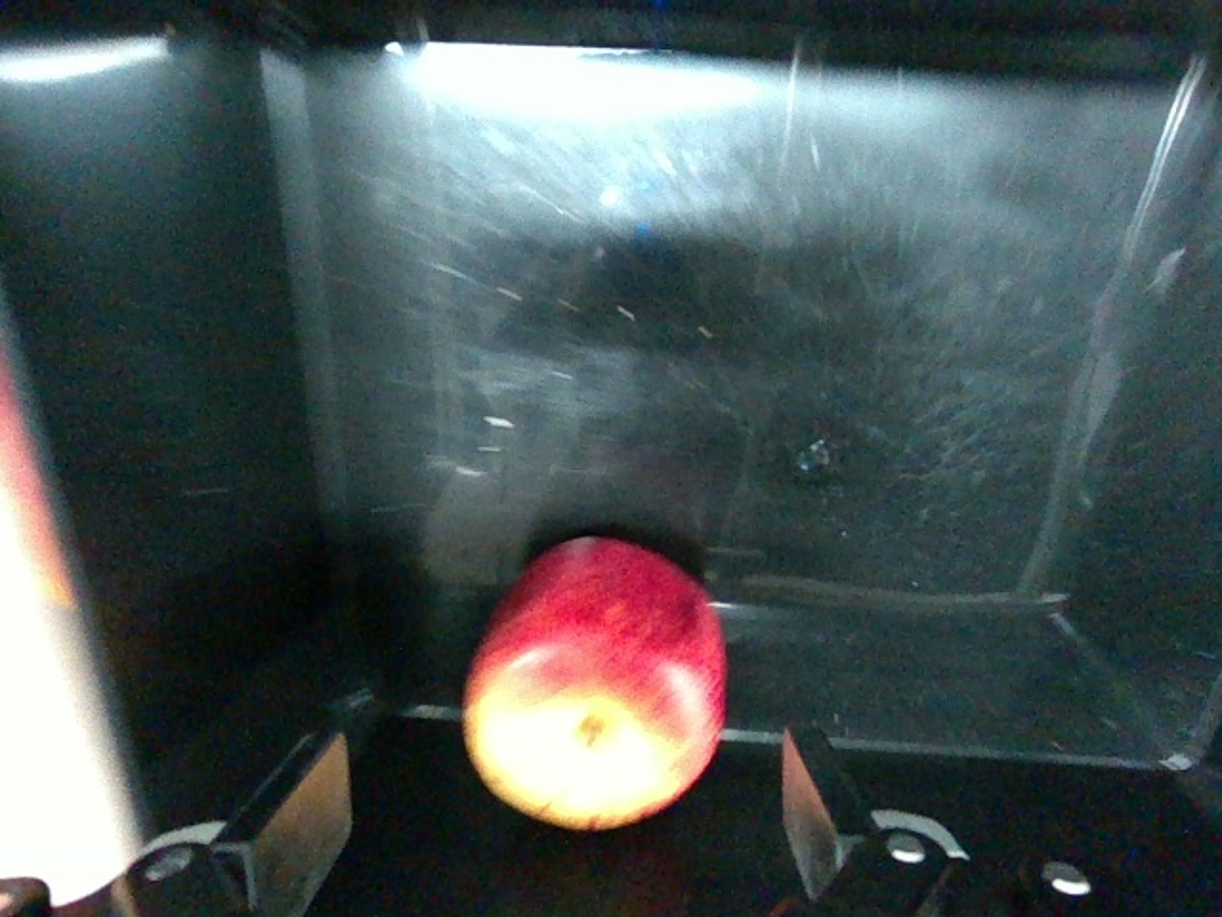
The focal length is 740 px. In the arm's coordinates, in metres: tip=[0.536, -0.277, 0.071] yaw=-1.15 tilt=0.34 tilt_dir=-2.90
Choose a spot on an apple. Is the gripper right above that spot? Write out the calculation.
Apple: at (596, 682)
Where the gripper would land: (589, 624)
Offset right in the image ≈ 0.003 m
Offset up in the image ≈ -0.011 m
Image right, in the arm's axes = (cos(yaw), sin(yaw)) = (cos(-1.15), sin(-1.15)) = (0.408, -0.913)
Image up, in the arm's axes = (-sin(yaw), cos(yaw)) = (0.913, 0.408)
Move = offset right × image right + offset up × image up = 0.003 × (0.408, -0.913) + (-0.011) × (0.913, 0.408) = (-0.009, -0.007) m
Goal = tip + move = (0.536, -0.277) + (-0.009, -0.007) = (0.527, -0.284) m
Length of the move = √((-0.009)² + (-0.007)²) = 0.011 m
Lined up (within 0.02 m)? 0.011 < 0.02, so yes
